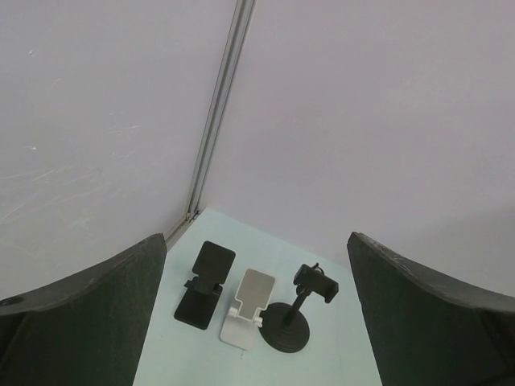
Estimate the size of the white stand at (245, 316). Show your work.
True size ≈ 14.9 cm
Endpoints: (234, 345), (262, 273)
Size in the image = √((262 - 234)² + (345 - 273)²) = 77 px
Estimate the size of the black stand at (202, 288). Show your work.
True size ≈ 16.0 cm
Endpoints: (188, 324), (220, 246)
Size in the image = √((220 - 188)² + (324 - 246)²) = 84 px
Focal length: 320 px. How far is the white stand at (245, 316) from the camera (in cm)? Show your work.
Depth = focal length × true size / size in the image = 320 × 14.9 / 77 = 61.9 cm
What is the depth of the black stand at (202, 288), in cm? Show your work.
Depth = focal length × true size / size in the image = 320 × 16.0 / 84 = 61.0 cm
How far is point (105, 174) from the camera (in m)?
0.47
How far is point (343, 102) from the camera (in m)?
0.71
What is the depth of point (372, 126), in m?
0.72
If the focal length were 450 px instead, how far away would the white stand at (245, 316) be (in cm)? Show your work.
Depth = focal length × true size / size in the image = 450 × 14.9 / 77 = 87.1 cm
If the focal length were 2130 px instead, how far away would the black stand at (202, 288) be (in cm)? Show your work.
Depth = focal length × true size / size in the image = 2130 × 16.0 / 84 = 405.7 cm
